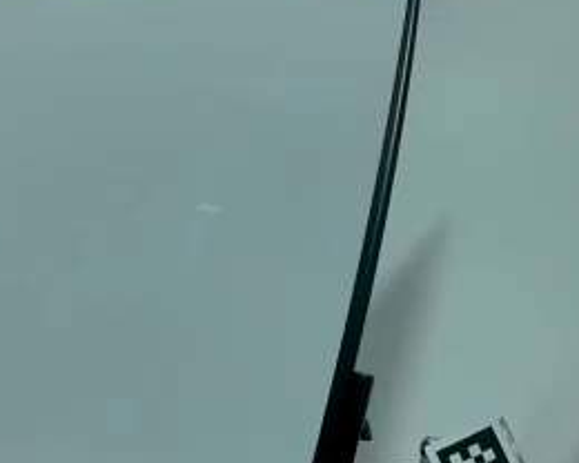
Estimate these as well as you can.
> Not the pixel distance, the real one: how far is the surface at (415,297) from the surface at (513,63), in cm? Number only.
61.0
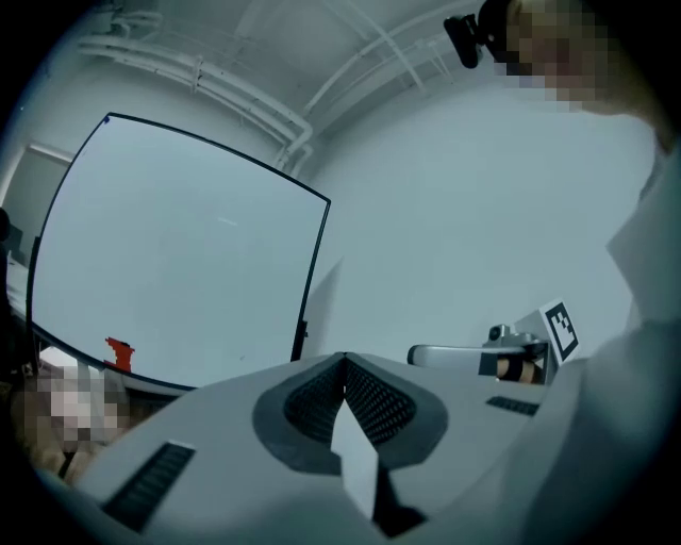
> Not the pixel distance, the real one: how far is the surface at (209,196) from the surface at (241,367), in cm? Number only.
65.1
